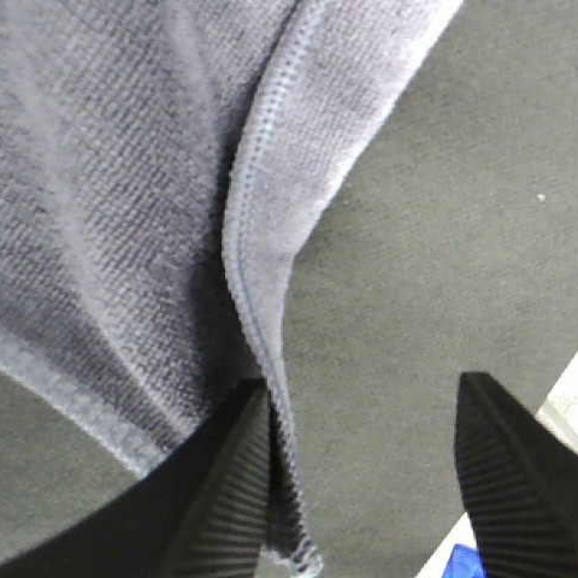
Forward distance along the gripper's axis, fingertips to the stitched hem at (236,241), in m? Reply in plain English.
Along the gripper's pointing direction, the stitched hem at (236,241) lies ahead of the fingertips by 0.021 m.
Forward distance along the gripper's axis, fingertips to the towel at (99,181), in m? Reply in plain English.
Along the gripper's pointing direction, the towel at (99,181) lies ahead of the fingertips by 0.011 m.
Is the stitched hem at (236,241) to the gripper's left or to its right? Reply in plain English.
Measured against the claw, the stitched hem at (236,241) lies left.
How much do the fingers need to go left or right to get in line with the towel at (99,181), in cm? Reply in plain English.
The side-to-side move that centers the gripper on the towel at (99,181) is 4.9 cm to the left.
